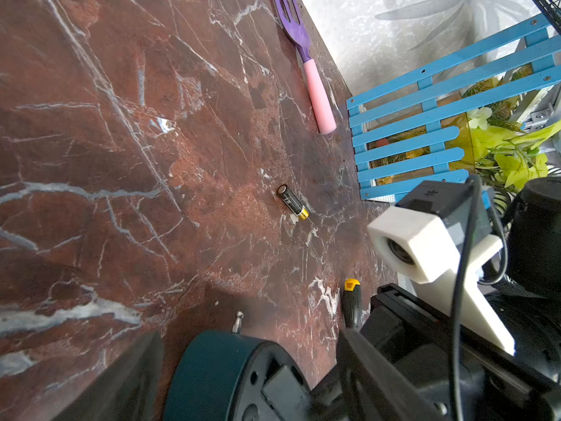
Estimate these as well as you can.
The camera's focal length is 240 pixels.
Input: Say which of the battery and the purple fork is closer to the gripper's fingertips.
Output: The battery — that one's closer.
